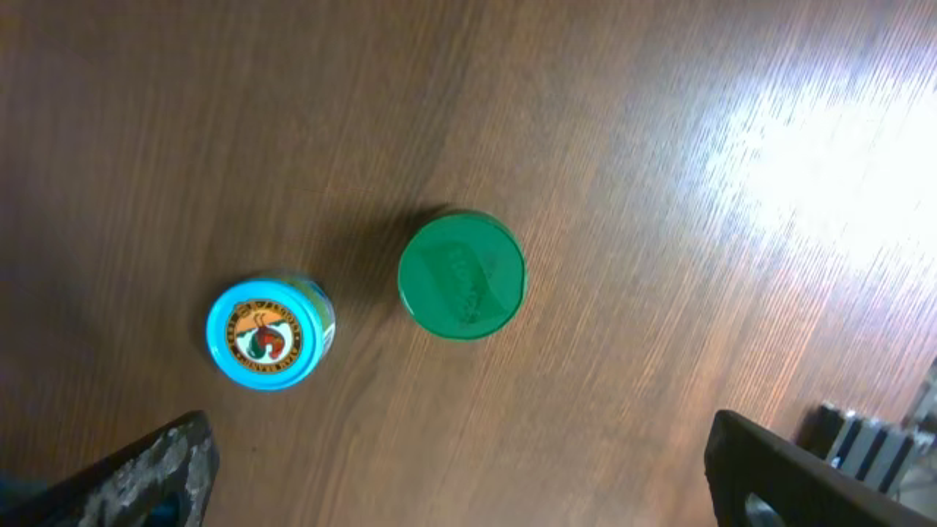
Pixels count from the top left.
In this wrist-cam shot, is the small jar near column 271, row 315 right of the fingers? Nope
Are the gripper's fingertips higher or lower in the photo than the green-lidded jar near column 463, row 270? Lower
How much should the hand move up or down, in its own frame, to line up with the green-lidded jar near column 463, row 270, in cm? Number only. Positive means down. 3.1
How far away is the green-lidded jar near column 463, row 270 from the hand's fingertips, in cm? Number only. 14.7
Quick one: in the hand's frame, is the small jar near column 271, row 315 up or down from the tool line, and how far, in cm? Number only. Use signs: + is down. 8.2
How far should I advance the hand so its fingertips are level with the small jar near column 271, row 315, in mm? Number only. 183
